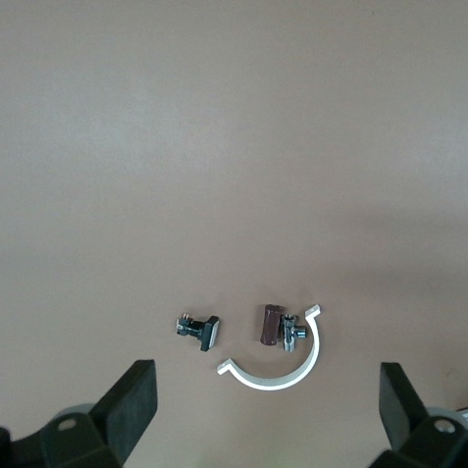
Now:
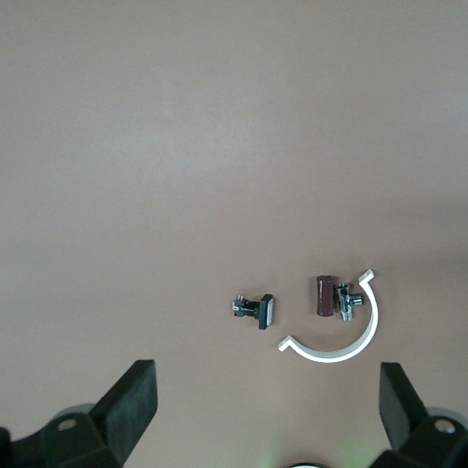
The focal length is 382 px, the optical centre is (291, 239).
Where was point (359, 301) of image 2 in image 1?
[303, 334]
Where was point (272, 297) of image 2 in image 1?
[218, 320]
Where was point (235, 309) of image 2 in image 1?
[179, 327]
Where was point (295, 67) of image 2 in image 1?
[274, 100]
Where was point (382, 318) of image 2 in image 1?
[321, 352]
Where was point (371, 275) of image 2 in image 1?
[318, 311]
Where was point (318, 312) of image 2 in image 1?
[261, 340]
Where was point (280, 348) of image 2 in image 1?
[218, 371]
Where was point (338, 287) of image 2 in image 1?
[285, 318]
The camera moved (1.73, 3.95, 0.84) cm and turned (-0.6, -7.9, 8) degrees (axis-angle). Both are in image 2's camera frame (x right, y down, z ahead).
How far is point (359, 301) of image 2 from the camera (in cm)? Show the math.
Match in image 1: (303, 334)
Lens distortion: small
Corrected for the turn = (303, 334) rotated by (0.6, 7.9, -8) degrees = (369, 325)
Parallax in y = 325 − 301 = 24 px
Pixels from centre = 325 − 239 = 86 px
Depth = (focal length × move down − pixels from centre × move ahead) / parallax = (382 × 3.95 − 86 × 0.84) / 24 = (1508.9 − 72.24) / 24 = 1436.66 / 24 = 59.9 cm
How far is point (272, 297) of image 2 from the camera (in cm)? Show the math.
Match in image 1: (218, 320)
Lens distortion: small
Corrected for the turn = (218, 320) rotated by (0.6, 7.9, -8) degrees = (283, 320)
Parallax in y = 320 − 297 = 23 px
Pixels from centre = 320 − 239 = 81 px
Depth = (focal length × move down − pixels from centre × move ahead) / parallax = (382 × 3.95 − 81 × 0.84) / 23 = (1508.9 − 68.04) / 23 = 1440.86 / 23 = 62.6 cm
